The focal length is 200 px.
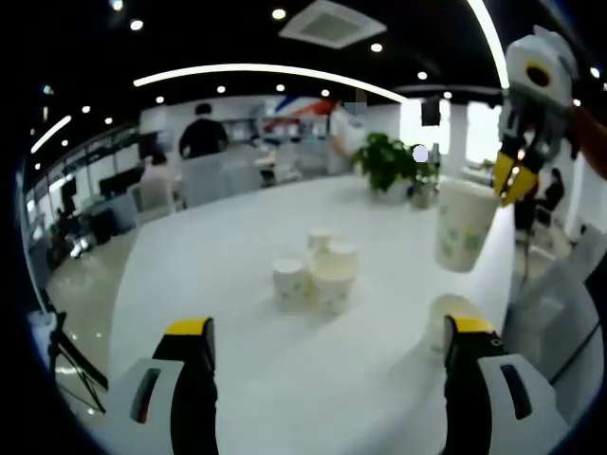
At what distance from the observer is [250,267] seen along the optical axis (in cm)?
44.2

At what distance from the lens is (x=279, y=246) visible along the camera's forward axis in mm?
528

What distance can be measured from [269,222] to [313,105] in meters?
5.713

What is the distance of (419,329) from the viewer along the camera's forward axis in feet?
0.900

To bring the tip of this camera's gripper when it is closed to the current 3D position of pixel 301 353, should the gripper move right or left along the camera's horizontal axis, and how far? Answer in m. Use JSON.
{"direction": "left", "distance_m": 0.028}

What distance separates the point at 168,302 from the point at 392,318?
44.0 cm

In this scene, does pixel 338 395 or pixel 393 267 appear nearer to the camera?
pixel 338 395

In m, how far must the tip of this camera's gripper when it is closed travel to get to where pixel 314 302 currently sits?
0.219

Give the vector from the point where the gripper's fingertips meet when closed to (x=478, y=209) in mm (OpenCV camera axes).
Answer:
(140, -72, 14)

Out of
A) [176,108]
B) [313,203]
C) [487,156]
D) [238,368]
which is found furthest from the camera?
[487,156]

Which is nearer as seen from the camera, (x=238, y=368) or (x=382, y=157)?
(x=238, y=368)

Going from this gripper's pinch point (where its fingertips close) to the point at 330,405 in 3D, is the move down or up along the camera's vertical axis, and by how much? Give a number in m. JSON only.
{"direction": "down", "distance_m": 0.156}

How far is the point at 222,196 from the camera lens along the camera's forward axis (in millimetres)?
1013

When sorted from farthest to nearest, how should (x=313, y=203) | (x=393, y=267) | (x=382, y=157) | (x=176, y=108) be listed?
(x=176, y=108) → (x=313, y=203) → (x=382, y=157) → (x=393, y=267)

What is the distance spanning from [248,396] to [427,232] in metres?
0.629

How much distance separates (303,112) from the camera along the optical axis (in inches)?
195.65

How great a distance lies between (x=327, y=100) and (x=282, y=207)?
19.330 ft

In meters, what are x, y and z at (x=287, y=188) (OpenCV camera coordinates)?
(-0.202, -0.260, 1.140)

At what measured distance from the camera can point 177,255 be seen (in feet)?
1.575

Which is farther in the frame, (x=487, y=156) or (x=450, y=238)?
(x=487, y=156)

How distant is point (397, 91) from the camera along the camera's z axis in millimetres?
4248

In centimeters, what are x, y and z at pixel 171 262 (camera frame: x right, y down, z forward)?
(-42.9, 8.2, 45.0)

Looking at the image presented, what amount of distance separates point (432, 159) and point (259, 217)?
2.162m

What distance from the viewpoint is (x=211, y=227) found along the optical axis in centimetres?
65.3

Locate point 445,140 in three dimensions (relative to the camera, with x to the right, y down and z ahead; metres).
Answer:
(3.282, -2.476, 4.283)

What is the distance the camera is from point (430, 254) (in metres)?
0.474

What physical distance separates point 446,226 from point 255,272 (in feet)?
1.256
